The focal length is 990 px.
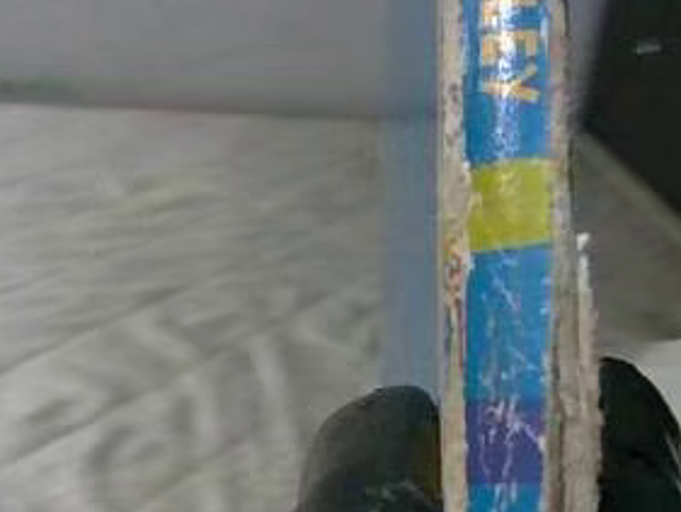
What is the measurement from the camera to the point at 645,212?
1115mm

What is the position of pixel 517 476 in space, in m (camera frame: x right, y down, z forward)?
(0.011, 0.014, 0.059)

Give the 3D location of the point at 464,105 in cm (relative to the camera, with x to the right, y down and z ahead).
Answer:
(0.9, -1.0, 7.1)

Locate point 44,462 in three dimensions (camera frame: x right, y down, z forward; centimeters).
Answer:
(-19.5, 13.7, 65.4)

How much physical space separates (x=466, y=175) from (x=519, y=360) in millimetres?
14

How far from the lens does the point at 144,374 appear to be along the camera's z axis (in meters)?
0.756

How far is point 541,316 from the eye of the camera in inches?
2.43

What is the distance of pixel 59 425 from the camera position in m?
0.691

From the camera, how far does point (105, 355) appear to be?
2.547ft

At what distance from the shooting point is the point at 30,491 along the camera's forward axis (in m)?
0.628

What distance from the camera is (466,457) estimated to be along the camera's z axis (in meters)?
0.062

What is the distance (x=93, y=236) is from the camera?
3.120ft

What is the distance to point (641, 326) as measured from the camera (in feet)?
2.916
